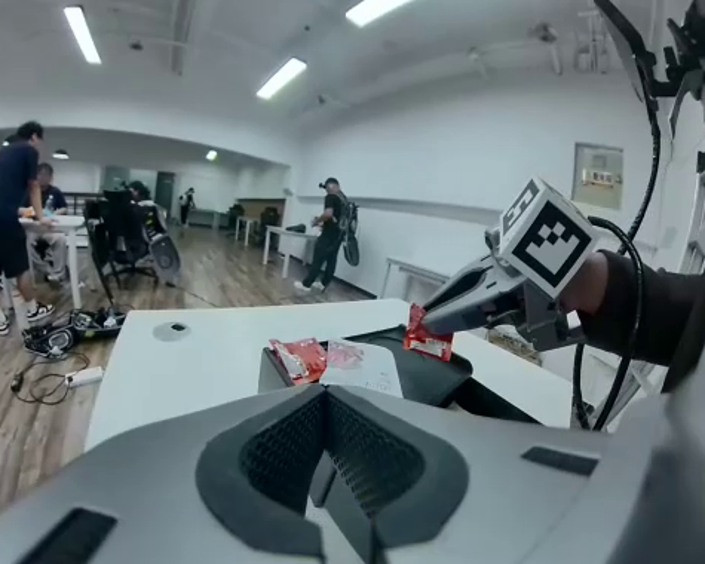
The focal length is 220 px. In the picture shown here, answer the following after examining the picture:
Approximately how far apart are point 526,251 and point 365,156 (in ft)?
11.820

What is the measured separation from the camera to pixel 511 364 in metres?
0.488

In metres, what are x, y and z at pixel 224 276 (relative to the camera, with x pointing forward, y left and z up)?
(2.850, 1.793, 0.069)

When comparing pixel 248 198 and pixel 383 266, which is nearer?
pixel 383 266

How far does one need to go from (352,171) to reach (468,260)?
7.423ft

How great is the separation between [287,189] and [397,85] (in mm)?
2994

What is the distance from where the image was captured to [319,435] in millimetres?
95

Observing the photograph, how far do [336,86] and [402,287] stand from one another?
10.658ft

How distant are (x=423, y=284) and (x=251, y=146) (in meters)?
4.007

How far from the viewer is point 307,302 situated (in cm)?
270.8

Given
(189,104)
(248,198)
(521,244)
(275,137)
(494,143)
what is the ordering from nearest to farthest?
(521,244) < (494,143) < (189,104) < (275,137) < (248,198)

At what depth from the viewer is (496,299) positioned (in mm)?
195

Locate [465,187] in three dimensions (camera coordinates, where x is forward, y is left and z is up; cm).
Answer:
(228.9, -126.8, 102.9)

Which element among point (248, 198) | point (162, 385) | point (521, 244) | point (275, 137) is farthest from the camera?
point (248, 198)

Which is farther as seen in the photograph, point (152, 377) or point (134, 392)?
point (152, 377)

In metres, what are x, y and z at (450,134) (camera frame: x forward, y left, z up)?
(2.298, -1.198, 1.723)

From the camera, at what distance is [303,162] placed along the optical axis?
4.329 metres

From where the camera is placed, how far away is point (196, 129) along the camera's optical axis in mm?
2902

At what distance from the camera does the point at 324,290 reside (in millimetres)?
3241

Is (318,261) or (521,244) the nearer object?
(521,244)

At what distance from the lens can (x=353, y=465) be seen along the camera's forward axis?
0.263 ft

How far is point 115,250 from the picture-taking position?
149.4 cm

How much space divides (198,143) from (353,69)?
2.901m
